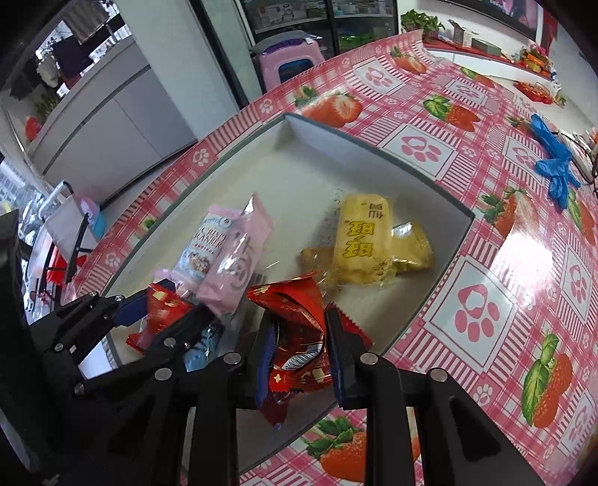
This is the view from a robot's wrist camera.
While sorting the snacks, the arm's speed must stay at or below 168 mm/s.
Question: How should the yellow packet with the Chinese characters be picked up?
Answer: Gently, without crushing it

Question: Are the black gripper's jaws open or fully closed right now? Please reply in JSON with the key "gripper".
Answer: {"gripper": "open"}

Question: How far does the camera sit from the surface at (174, 206)? In millimeters, please. Just the number.
Answer: 189

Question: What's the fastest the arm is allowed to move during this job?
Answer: The arm may move at up to 168 mm/s.

Question: Hey, which is nearer the camera, the tray at (374, 150) or the surface at (145, 304)?
Answer: surface at (145, 304)

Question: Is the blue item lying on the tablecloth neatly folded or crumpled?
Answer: The blue item is crumpled.

